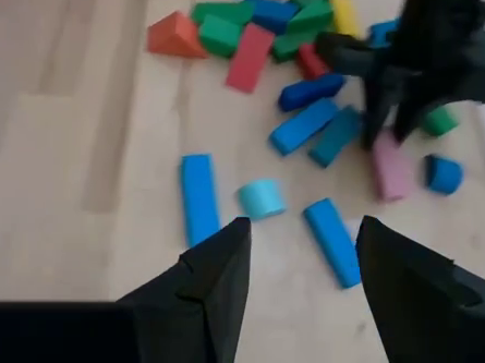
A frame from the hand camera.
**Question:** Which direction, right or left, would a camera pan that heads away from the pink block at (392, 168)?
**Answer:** Left.

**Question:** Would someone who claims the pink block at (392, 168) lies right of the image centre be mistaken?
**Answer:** No.

